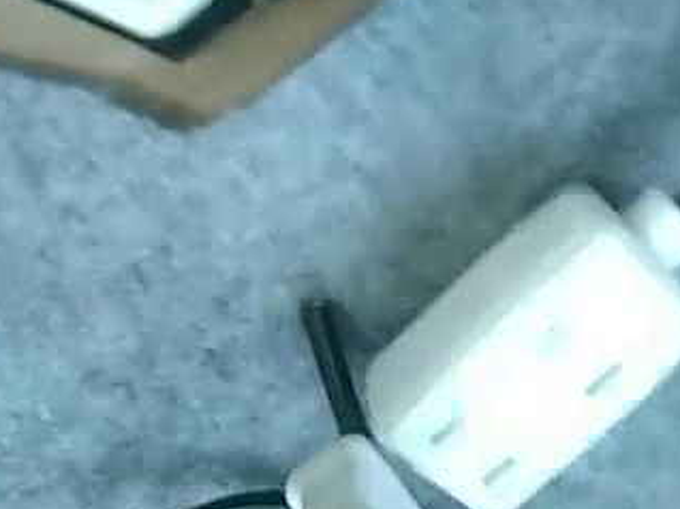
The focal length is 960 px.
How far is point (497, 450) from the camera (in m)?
0.157
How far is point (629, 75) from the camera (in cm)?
15.3
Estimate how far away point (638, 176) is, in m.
0.160
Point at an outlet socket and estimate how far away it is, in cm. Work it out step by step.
Position in the image: (535, 375)
Opposite edges: (472, 263), (616, 421)
Span in pixels = √((616 - 472)² + (421 - 263)²) = 214 px
Physical span ≈ 3.5 cm
Depth = focal length × physical span / span in pixels = 960 × 3.5 / 214 = 15.7 cm
